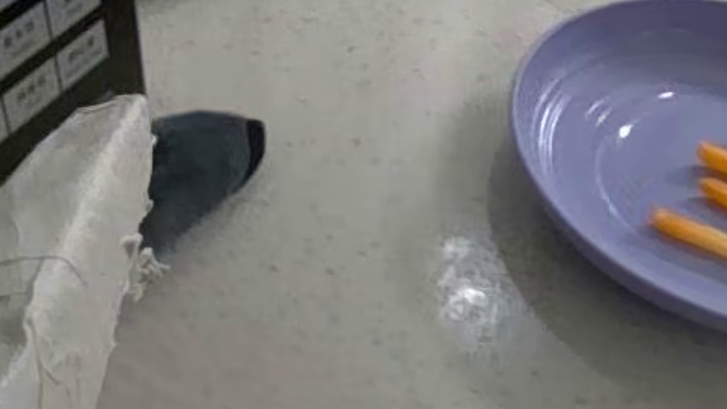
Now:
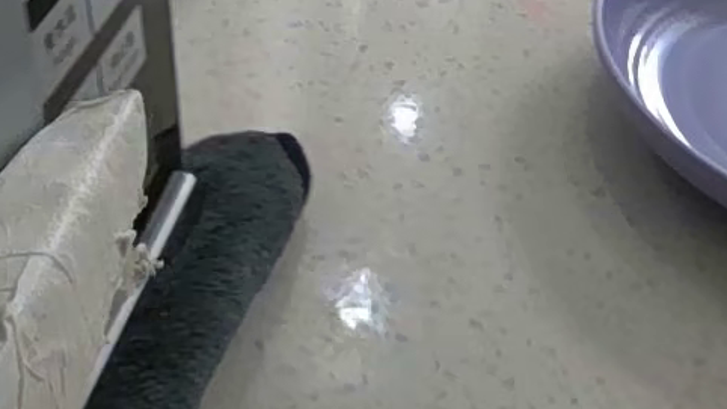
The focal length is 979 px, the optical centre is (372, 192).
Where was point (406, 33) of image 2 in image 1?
[391, 43]
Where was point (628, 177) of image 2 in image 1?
[509, 190]
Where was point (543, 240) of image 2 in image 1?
[415, 222]
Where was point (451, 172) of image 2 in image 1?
[371, 157]
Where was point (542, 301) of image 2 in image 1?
[391, 265]
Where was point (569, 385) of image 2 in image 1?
[379, 326]
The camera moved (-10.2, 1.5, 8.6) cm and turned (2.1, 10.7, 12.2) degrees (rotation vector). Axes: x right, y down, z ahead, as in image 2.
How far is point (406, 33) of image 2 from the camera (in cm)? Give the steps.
Same point in image 1: (391, 43)
Lens distortion: small
Corrected for the turn = (391, 43) rotated by (-2.1, -10.7, -12.2) degrees = (180, 96)
Shift in x = 180 - 406 = -226 px
Pixels from centre = 180 - 372 = -192 px
Depth = (focal length * move right - pixels from centre * move ahead) / shift = (979 * (-10.2) - (-192) * 8.6) / (-226) = (-9985.8 - (-1651.2)) / (-226) = -8334.6 / (-226) = 36.9 cm
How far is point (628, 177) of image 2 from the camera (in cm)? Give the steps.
Same point in image 1: (509, 190)
Lens distortion: small
Corrected for the turn = (509, 190) rotated by (-2.1, -10.7, -12.2) degrees = (327, 216)
Shift in x = 327 - 628 = -301 px
Pixels from centre = 327 - 372 = -45 px
Depth = (focal length * move right - pixels from centre * move ahead) / shift = (979 * (-10.2) - (-45) * 8.6) / (-301) = (-9985.8 - (-387)) / (-301) = -9598.8 / (-301) = 31.9 cm
